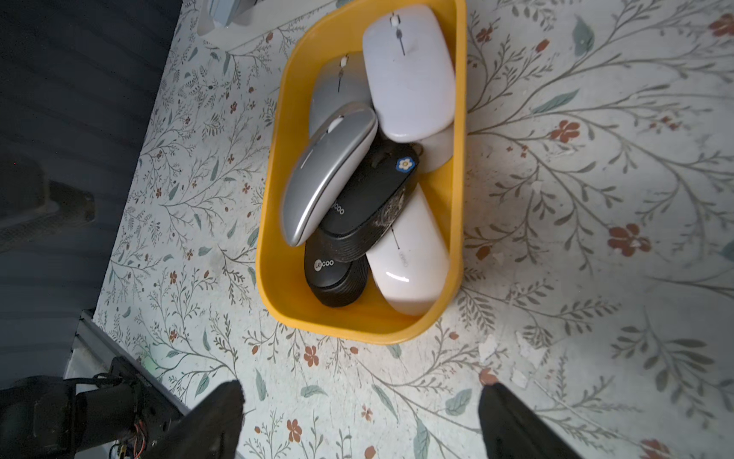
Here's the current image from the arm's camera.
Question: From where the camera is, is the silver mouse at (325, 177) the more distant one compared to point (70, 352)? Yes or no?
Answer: No.

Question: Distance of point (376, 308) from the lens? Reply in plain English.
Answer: 242 mm.

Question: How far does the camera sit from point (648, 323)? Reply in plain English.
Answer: Point (648, 323) sits about 162 mm away.

